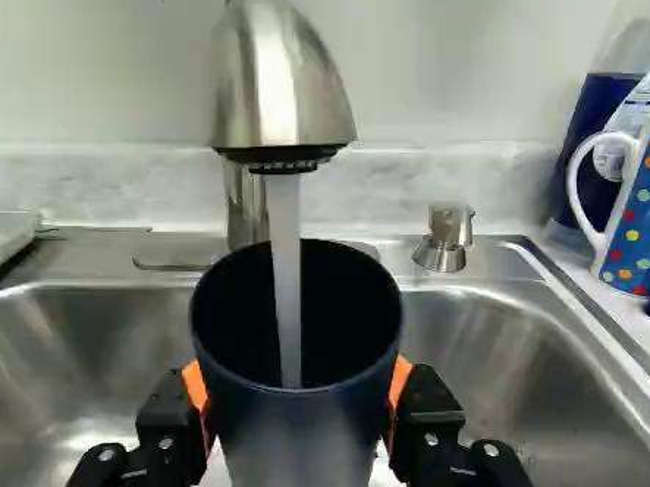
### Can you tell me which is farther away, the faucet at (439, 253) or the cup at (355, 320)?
The faucet.

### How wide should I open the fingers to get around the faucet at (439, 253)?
40 mm.

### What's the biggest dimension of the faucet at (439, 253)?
66 mm.

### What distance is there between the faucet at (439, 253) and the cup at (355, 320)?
242 mm.

